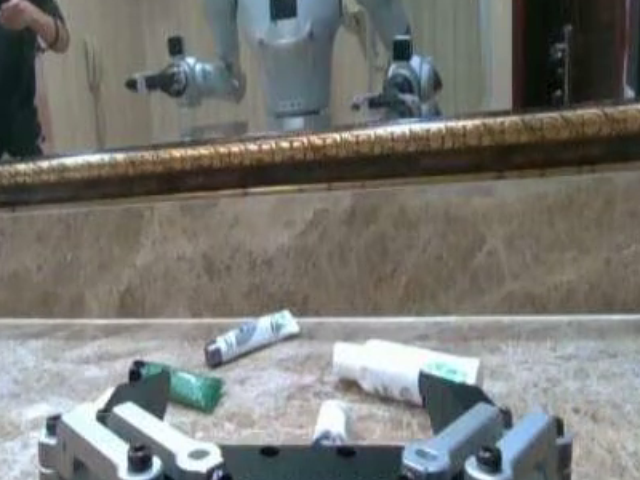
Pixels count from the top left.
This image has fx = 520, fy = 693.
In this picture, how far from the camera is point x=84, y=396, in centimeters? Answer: 55.4
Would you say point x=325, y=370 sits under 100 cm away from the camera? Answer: Yep
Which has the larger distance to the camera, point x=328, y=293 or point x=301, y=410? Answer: point x=328, y=293
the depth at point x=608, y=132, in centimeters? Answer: 56.6
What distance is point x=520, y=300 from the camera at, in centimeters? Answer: 61.3
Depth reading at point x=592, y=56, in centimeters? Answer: 129.3
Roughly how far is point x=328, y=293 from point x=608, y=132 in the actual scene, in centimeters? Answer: 32.8
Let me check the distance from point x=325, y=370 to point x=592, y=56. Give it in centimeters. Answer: 106.3
